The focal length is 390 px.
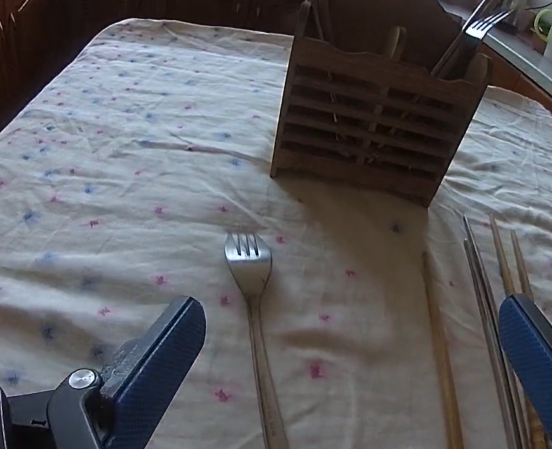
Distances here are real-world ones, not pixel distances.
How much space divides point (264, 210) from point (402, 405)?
0.16 m

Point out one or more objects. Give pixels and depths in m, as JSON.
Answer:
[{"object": "wooden utensil holder", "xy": [374, 118], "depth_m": 0.271}, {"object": "tablecloth", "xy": [48, 180], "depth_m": 0.265}]

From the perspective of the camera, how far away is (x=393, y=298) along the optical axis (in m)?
0.24

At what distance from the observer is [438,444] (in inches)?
6.55

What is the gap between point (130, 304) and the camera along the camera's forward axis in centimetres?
20.5

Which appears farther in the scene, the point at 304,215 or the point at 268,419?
the point at 304,215

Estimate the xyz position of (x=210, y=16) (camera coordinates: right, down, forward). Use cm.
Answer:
(-23.9, -67.0, 115.4)

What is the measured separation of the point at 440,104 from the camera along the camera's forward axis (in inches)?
10.14

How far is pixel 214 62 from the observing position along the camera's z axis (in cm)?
47.3

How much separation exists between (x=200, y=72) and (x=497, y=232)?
373mm

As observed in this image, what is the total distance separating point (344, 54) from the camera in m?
0.24

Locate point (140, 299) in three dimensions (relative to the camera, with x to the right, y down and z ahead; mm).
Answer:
(-77, 42, 210)

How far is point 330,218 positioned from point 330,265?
0.154ft

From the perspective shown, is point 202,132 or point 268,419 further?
point 202,132

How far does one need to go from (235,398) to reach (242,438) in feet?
0.07

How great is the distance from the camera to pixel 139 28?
50.8cm

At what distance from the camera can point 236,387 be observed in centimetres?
18.2

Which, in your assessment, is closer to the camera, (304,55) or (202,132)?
(304,55)
